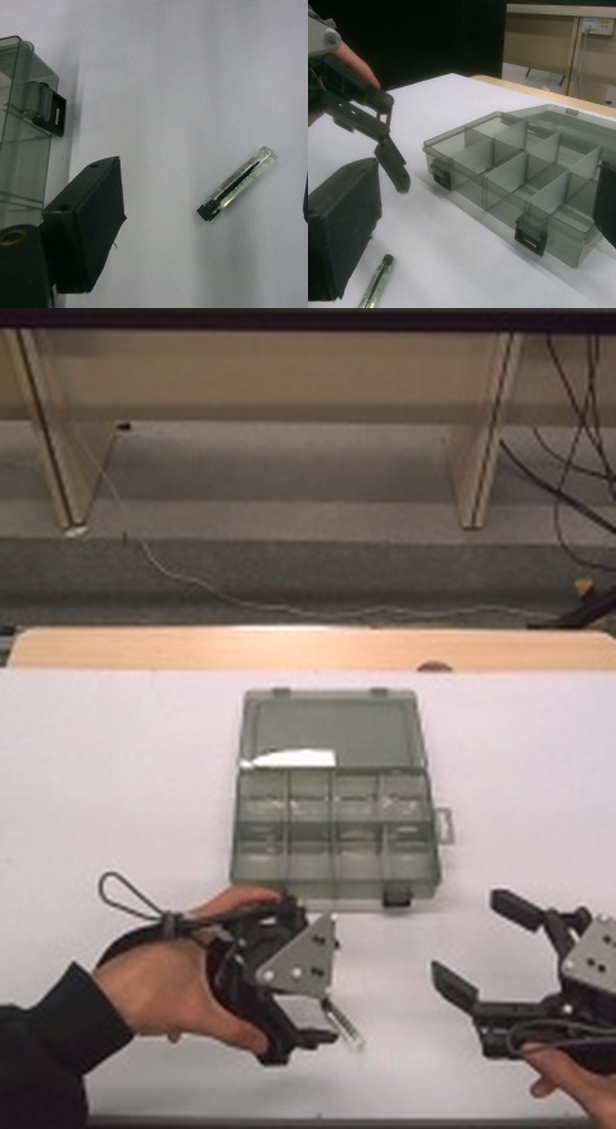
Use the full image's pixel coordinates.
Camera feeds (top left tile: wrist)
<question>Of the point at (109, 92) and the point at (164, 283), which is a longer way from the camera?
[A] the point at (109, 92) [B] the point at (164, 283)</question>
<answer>A</answer>
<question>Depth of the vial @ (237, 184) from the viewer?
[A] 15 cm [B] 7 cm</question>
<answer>A</answer>
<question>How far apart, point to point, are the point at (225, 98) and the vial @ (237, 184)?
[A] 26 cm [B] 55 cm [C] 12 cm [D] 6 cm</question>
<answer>D</answer>
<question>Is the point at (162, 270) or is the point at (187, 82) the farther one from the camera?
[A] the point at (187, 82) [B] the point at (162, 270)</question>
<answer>A</answer>
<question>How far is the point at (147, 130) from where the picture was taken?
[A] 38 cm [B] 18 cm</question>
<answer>B</answer>
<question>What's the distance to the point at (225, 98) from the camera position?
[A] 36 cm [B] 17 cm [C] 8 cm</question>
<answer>B</answer>
